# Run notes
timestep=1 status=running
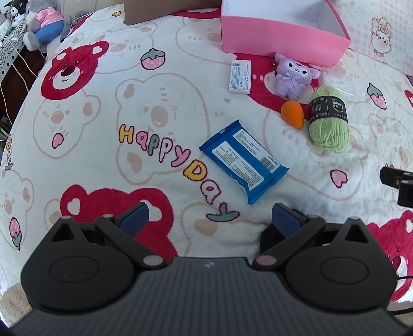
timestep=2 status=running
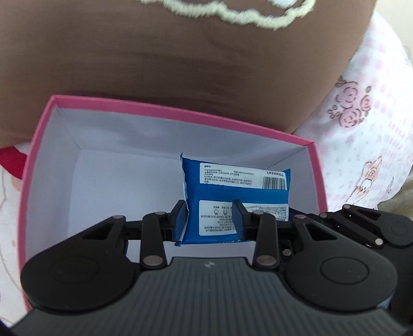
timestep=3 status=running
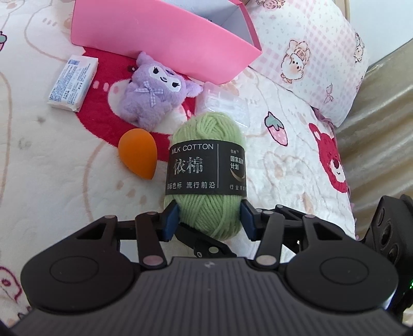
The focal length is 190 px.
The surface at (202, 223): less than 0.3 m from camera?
Yes.
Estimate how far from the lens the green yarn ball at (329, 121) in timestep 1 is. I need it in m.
0.265 m.
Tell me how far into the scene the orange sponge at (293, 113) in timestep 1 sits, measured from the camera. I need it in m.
0.308 m.
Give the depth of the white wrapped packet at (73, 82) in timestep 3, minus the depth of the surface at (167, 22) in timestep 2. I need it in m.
0.052 m.
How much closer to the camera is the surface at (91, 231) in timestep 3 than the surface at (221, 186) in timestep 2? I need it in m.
0.076 m.
